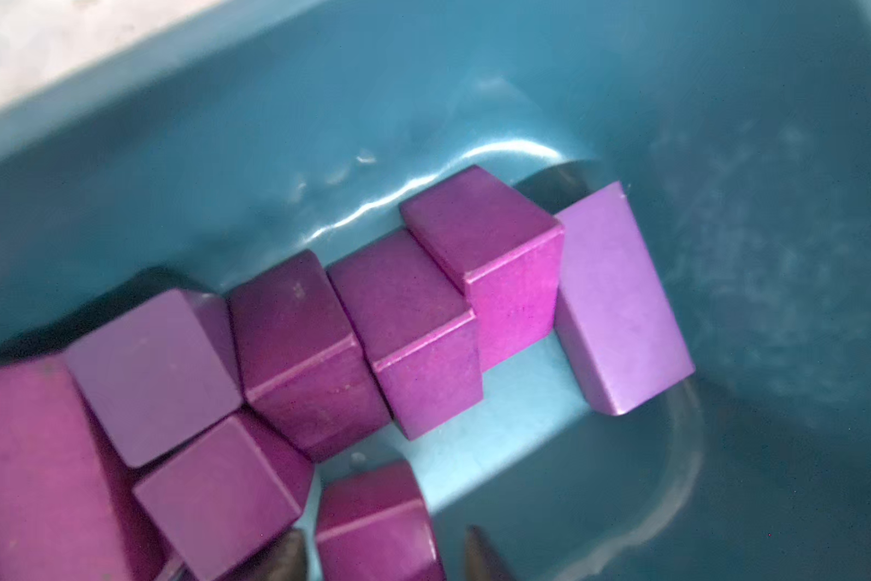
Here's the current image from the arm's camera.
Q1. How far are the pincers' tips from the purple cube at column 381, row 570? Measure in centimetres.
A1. 0.7 cm

